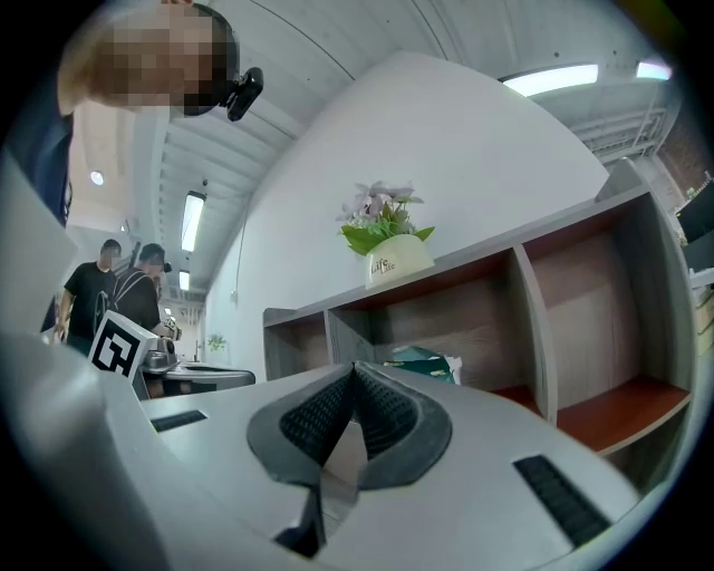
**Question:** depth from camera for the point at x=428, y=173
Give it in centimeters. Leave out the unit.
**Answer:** 36.1

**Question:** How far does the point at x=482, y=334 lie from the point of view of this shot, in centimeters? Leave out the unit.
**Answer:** 25.3

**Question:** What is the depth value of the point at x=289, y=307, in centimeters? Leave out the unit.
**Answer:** 65.0

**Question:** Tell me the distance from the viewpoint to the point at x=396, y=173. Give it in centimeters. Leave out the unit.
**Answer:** 42.3

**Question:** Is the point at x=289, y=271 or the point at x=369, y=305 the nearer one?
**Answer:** point at x=369, y=305

